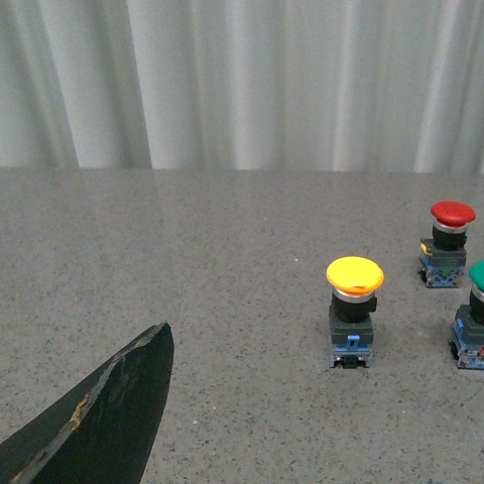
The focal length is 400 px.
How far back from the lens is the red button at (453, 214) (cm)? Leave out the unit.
34.8
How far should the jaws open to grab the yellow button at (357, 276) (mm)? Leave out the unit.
38
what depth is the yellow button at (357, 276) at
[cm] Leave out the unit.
27.1
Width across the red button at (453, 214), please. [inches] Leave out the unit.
1.4
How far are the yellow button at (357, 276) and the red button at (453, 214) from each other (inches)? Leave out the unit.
5.2
